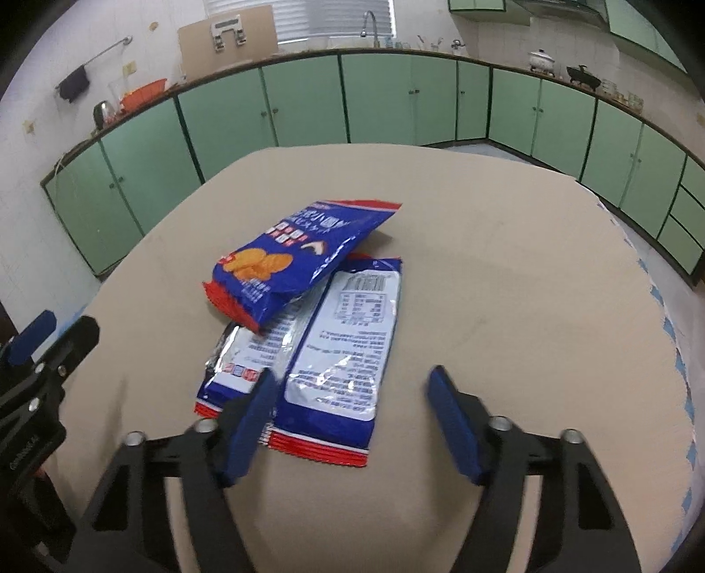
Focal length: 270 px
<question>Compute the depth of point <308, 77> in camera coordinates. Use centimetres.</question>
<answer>105.2cm.</answer>
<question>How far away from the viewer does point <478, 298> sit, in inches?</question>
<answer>5.9in.</answer>
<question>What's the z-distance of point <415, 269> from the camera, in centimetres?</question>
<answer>17.1cm.</answer>
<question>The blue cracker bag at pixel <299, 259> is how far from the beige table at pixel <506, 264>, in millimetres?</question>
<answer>137mm.</answer>
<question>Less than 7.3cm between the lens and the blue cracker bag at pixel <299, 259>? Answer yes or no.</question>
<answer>No.</answer>
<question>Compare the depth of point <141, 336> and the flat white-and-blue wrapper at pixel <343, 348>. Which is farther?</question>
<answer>Point <141, 336>.</answer>
